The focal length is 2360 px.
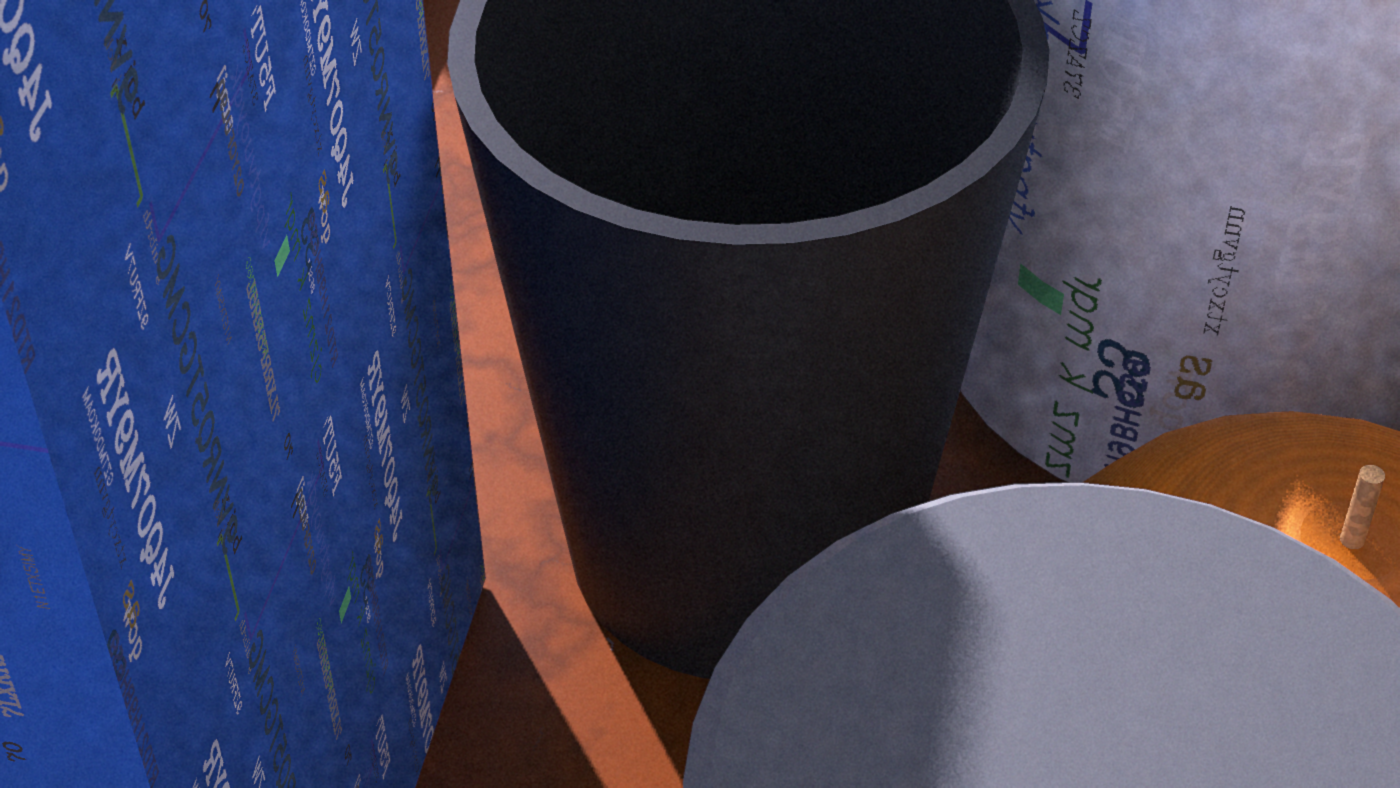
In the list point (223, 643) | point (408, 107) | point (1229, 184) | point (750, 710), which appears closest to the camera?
point (750, 710)

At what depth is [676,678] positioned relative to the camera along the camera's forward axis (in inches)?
12.39

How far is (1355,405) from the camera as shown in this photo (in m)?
0.311

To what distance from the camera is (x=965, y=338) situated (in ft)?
0.916

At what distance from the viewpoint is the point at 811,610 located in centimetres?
17.0

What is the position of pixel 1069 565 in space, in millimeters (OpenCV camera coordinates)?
(27, 13, 173)

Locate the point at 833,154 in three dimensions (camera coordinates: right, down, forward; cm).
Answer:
(1.8, -3.1, 30.9)

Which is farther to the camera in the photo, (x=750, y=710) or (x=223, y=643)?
(x=223, y=643)

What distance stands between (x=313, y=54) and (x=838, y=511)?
96 millimetres

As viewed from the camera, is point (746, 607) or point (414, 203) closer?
point (414, 203)

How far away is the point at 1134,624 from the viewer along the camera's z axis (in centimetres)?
16.9

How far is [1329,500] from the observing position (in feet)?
0.808

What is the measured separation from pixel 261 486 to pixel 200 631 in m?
0.017

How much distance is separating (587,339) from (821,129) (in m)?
0.059

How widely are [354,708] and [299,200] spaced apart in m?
0.070

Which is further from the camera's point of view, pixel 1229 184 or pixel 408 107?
pixel 1229 184

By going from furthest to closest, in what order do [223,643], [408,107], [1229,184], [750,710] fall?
[1229,184], [408,107], [223,643], [750,710]

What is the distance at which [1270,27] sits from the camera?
0.265 meters

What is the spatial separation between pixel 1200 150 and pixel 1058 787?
0.451 ft

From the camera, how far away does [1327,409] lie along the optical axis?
31.0 cm

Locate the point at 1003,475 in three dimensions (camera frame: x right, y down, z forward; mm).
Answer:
(44, 12, 339)

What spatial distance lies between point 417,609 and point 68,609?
0.104 m

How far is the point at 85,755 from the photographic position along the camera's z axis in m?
0.203
